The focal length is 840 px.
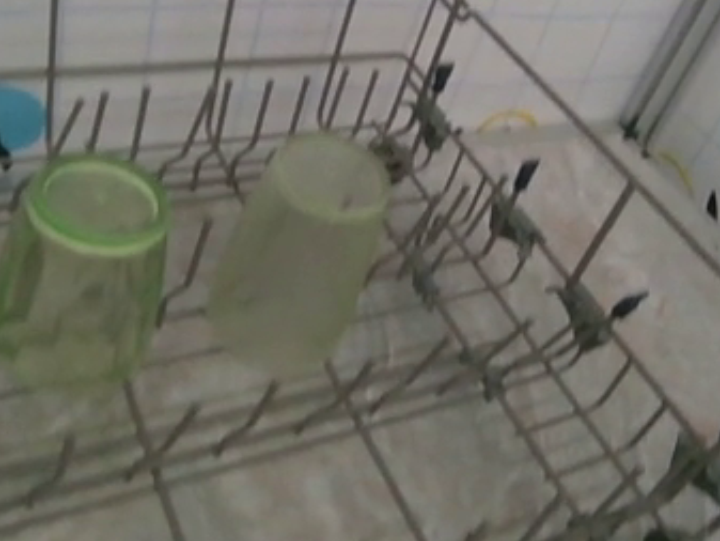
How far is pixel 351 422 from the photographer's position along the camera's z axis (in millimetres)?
491

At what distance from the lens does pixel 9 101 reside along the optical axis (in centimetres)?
54.3

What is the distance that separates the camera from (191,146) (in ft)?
2.03

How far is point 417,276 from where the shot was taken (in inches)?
20.97

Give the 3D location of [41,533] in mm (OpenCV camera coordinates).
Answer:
(-150, 123, 399)

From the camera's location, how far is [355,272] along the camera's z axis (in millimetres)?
409

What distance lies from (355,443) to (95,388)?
5.92 inches

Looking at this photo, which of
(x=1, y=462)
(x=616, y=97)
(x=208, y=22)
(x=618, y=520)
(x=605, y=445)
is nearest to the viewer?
(x=1, y=462)

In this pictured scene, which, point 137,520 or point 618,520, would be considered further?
point 618,520

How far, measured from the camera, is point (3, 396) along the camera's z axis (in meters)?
0.43

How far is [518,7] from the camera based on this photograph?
691 mm

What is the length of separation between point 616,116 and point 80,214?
0.65 meters

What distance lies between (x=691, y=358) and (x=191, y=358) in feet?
1.17

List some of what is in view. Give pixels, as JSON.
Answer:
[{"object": "dish rack", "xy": [618, 159]}]

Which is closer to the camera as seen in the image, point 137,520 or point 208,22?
point 137,520

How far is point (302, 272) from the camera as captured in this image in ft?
1.31

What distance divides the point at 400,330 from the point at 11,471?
0.798 feet

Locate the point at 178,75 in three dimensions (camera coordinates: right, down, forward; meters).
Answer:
(-0.131, -0.140, 0.588)
